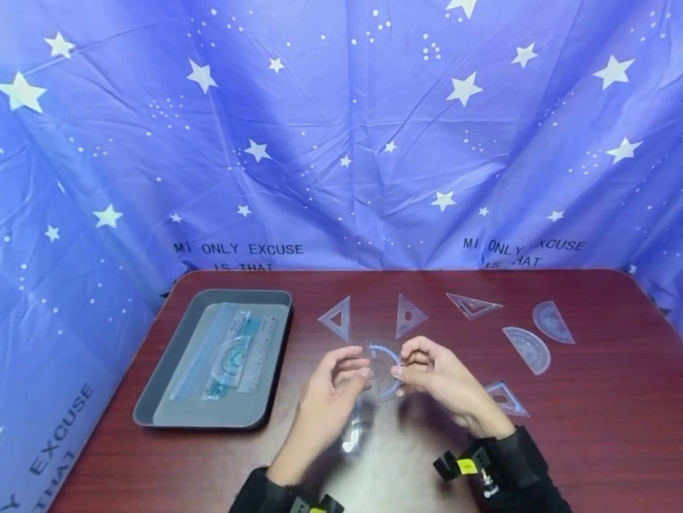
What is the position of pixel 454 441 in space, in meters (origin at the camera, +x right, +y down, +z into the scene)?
(0.163, 0.296, 0.471)

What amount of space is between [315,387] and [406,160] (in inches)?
16.58

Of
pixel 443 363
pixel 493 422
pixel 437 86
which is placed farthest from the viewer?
pixel 437 86

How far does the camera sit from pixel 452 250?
713 mm

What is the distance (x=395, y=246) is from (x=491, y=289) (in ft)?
0.77

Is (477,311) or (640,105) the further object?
(477,311)

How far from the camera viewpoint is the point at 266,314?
2.206 feet

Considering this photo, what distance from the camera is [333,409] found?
0.37 metres

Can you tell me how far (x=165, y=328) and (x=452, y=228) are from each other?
0.58 meters

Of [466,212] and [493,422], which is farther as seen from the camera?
[466,212]

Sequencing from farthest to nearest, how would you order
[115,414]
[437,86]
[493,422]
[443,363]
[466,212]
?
1. [466,212]
2. [115,414]
3. [437,86]
4. [443,363]
5. [493,422]

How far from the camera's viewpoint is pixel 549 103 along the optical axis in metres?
0.49

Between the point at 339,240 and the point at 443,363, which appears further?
the point at 339,240

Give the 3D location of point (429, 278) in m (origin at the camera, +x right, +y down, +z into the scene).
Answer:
(0.197, 0.054, 0.736)

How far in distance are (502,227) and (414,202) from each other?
19.9cm

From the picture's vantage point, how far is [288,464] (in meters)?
0.35

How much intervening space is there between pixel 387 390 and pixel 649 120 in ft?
1.87

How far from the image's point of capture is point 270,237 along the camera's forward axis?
0.71m

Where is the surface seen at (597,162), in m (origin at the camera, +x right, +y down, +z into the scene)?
(0.417, -0.170, 0.511)

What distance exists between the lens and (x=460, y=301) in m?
0.67

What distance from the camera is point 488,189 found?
0.62 meters

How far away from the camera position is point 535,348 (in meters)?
0.58

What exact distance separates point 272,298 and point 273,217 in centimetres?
18.1
